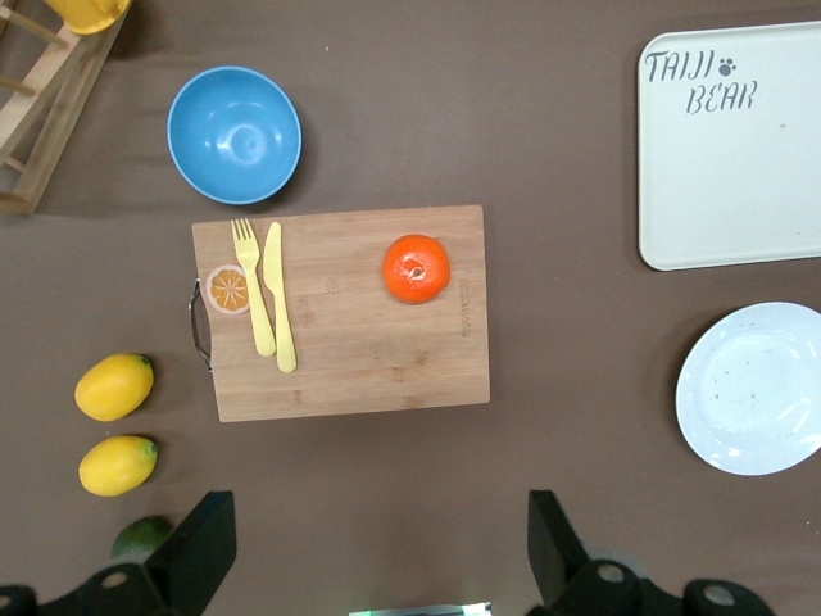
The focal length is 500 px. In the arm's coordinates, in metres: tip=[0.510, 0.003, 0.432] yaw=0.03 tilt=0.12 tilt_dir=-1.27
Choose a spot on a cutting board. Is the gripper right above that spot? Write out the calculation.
Cutting board: at (375, 352)
Going straight down, the gripper lands at: (393, 290)
Offset right in the image ≈ -0.023 m
Offset up in the image ≈ -0.071 m
Image right, in the arm's axes = (cos(yaw), sin(yaw)) = (cos(0.03), sin(0.03)) = (1.000, 0.030)
Image up, in the arm's axes = (-sin(yaw), cos(yaw)) = (-0.030, 1.000)
Move = offset right × image right + offset up × image up = -0.023 × (1.000, 0.030) + (-0.071) × (-0.030, 1.000) = (-0.021, -0.072) m
New position = tip + move = (0.510, 0.003) + (-0.021, -0.072) = (0.489, -0.069) m
Distance to move = √((-0.021)² + (-0.072)²) = 0.075 m
Lined up (within 0.02 m)? 0.075 ≥ 0.02, so no
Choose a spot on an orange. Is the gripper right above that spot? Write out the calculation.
Orange: at (414, 266)
Going straight down, the gripper lands at: (393, 290)
Offset right in the image ≈ 0.024 m
Offset up in the image ≈ 0.035 m
Image right, in the arm's axes = (cos(yaw), sin(yaw)) = (cos(0.03), sin(0.03)) = (1.000, 0.030)
Image up, in the arm's axes = (-sin(yaw), cos(yaw)) = (-0.030, 1.000)
Move = offset right × image right + offset up × image up = 0.024 × (1.000, 0.030) + 0.035 × (-0.030, 1.000) = (0.023, 0.036) m
New position = tip + move = (0.510, 0.003) + (0.023, 0.036) = (0.533, 0.039) m
Distance to move = √(0.023² + 0.036²) = 0.043 m
Lined up (within 0.02 m)? 0.043 ≥ 0.02, so no
